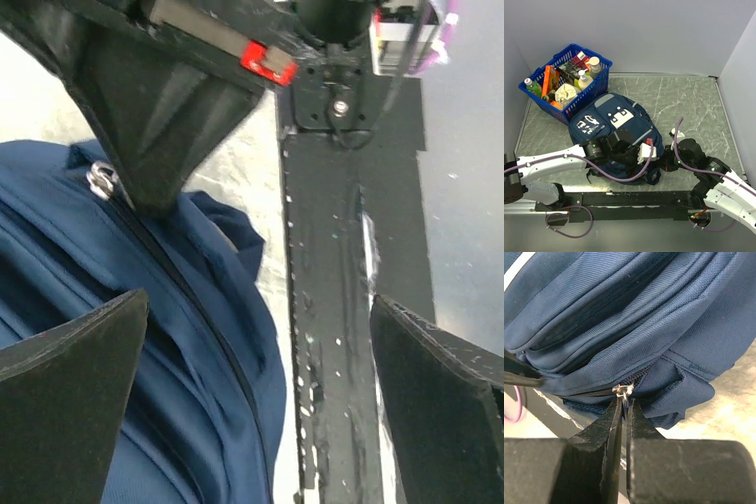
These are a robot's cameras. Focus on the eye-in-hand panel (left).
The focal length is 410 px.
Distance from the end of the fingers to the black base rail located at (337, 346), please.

188mm

